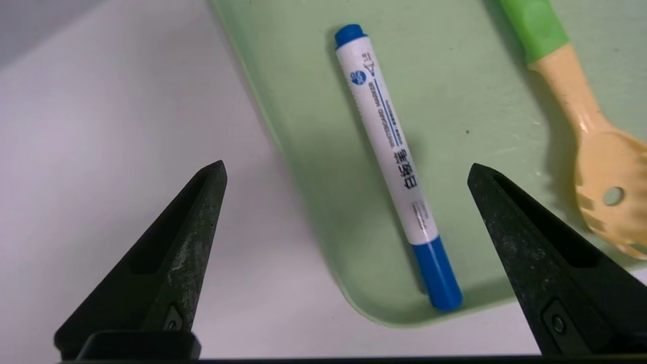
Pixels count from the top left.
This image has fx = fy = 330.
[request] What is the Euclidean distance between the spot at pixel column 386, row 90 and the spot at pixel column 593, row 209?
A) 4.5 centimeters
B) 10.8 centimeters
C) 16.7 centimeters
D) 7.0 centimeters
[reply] B
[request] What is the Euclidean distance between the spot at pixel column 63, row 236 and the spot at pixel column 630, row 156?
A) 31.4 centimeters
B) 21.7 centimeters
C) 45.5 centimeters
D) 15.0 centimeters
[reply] A
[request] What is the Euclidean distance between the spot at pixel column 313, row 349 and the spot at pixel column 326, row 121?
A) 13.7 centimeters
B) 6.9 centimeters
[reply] A
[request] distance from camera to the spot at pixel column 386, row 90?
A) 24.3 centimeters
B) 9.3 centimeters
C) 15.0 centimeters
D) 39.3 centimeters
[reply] C
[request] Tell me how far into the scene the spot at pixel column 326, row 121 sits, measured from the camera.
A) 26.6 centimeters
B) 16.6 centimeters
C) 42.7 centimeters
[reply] B
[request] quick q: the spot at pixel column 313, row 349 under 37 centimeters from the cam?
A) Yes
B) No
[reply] A
